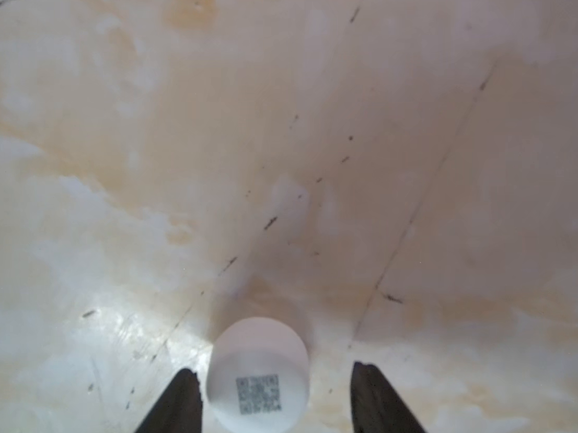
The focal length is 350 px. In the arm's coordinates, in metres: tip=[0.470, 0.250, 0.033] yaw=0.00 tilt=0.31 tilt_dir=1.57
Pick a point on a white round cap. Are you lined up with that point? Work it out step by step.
White round cap: at (257, 384)
Spot straight below the gripper: (277, 382)
Offset right in the picture ≈ -0.006 m
Offset up in the picture ≈ 0.000 m
Picture right, in the arm's axes = (cos(yaw), sin(yaw)) = (cos(0.00), sin(0.00)) = (1.000, 0.000)
Picture up, in the arm's axes = (-sin(yaw), cos(yaw)) = (0.000, 1.000)
Move = offset right · picture right + offset up · picture up = -0.006 · (1.000, 0.000) + 0.000 · (0.000, 1.000) = (-0.006, 0.000) m
Goal = tip + move = (0.470, 0.250) + (-0.006, 0.000) = (0.464, 0.250) m
Distance to move = √((-0.006)² + 0.000²) = 0.006 m
Lined up (within 0.02 m)? 0.006 < 0.02, so yes
